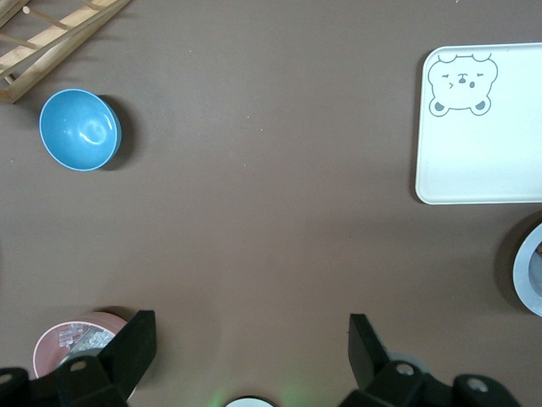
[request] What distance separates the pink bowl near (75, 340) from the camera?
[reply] around 64.9 cm
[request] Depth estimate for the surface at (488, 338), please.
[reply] around 65.9 cm
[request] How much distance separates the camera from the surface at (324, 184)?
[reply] around 60.5 cm
